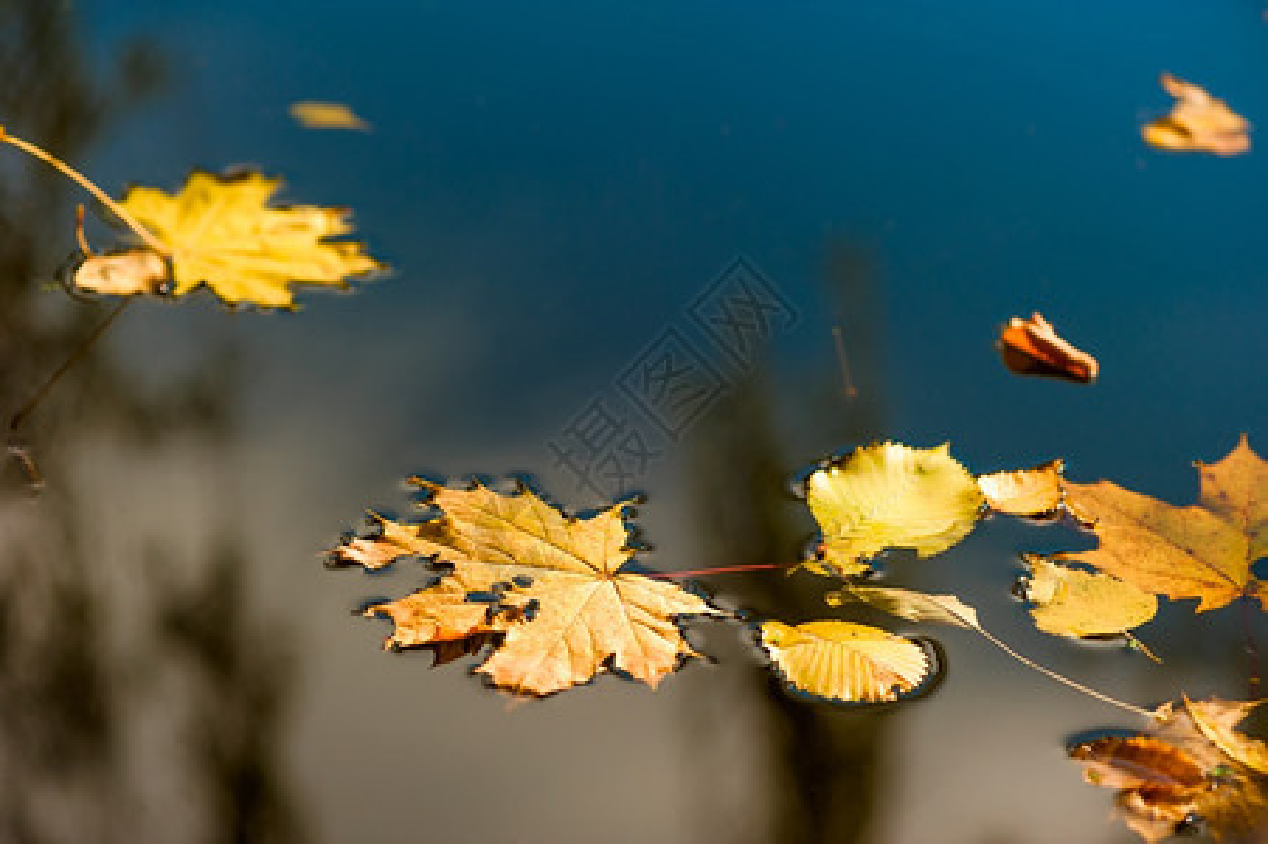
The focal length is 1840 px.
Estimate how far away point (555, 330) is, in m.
0.723
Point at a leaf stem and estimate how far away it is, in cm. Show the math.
Position in the image: (1061, 676)
Edge pixels: (974, 628), (1151, 715)
Size in the image = sqrt((1151 - 974)^2 + (715 - 628)^2) = 197 px
Actual size: about 6.2 cm
Depth = focal length * actual size / size in the image = 1840 * 6.2 / 197 = 57.9 cm
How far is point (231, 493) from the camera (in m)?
0.624
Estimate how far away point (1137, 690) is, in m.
0.577
